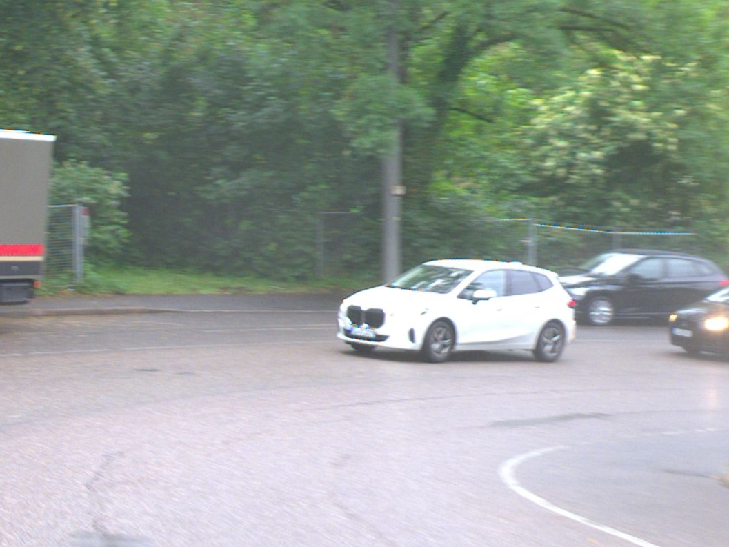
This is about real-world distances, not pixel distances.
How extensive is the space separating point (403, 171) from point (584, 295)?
10809 mm

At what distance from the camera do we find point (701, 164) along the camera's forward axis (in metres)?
53.4

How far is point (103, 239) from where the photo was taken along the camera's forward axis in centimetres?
4408

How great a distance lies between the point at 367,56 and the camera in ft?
166

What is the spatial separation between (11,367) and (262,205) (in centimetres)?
2239

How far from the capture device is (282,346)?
35597 millimetres

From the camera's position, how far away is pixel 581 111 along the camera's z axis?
181 feet

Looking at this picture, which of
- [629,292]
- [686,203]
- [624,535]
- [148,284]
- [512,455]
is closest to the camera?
[624,535]

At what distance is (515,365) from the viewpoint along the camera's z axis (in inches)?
1368

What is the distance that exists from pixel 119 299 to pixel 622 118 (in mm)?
17211

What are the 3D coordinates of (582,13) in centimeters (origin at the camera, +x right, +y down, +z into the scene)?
(447, -530, 4850)

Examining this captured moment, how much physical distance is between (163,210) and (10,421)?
30.7 metres

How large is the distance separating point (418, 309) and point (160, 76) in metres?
14.7

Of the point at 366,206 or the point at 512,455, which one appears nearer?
the point at 512,455

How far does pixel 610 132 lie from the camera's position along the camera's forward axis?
2136 inches

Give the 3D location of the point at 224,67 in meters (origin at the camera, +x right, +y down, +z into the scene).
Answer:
(-3.04, -4.43, 51.30)

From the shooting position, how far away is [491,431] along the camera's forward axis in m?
24.9

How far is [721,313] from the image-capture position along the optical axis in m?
42.3

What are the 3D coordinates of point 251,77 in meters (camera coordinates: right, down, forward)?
(-2.43, -4.17, 50.92)

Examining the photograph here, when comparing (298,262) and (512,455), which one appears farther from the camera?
(298,262)

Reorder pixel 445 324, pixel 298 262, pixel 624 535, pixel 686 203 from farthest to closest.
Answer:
1. pixel 686 203
2. pixel 298 262
3. pixel 445 324
4. pixel 624 535

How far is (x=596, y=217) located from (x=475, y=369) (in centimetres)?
2069

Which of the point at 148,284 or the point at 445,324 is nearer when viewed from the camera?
the point at 445,324
